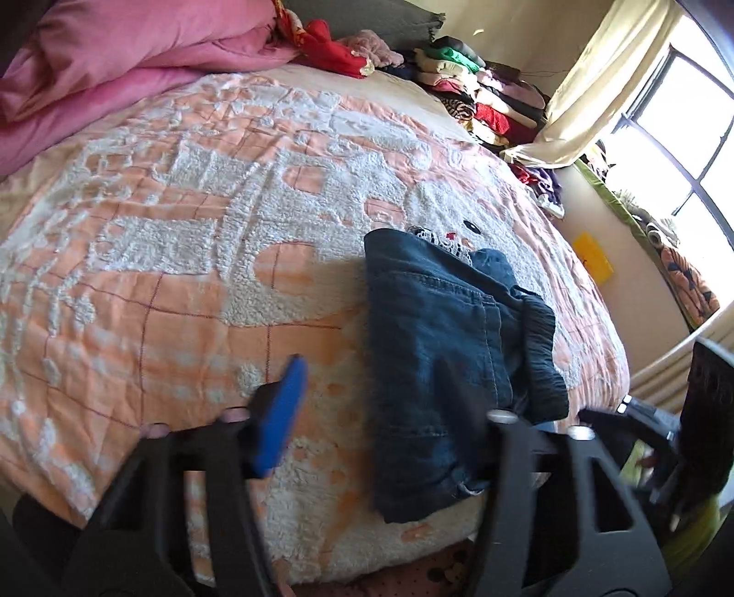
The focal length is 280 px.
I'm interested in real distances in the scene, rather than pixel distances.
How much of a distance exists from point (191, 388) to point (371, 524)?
138 millimetres

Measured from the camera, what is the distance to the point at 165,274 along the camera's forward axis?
0.515 ft

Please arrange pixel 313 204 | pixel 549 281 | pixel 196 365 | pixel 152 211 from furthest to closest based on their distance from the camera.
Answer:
pixel 549 281 > pixel 313 204 > pixel 152 211 > pixel 196 365

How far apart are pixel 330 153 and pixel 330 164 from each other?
0.108 feet

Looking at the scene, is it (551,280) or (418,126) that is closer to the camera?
(551,280)

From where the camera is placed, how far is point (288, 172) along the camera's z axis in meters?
0.271

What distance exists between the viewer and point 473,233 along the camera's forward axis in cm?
36.5

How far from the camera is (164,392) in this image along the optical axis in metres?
0.122

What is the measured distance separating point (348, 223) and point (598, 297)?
594mm

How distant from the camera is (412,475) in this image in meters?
0.132

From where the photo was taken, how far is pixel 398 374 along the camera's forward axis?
0.150m

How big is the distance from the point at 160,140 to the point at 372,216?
267mm

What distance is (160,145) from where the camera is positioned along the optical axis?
0.220m

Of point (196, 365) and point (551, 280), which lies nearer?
point (196, 365)

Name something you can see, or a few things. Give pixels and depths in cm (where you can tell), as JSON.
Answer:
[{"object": "window", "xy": [680, 152]}, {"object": "pink duvet", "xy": [114, 69]}, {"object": "blue denim pants", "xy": [413, 344], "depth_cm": 15.5}]

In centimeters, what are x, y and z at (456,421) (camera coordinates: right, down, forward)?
(3.0, 4.1, 8.3)

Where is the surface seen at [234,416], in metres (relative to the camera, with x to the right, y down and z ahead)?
(-0.039, 0.036, 0.073)

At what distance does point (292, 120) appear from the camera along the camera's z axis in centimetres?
35.3
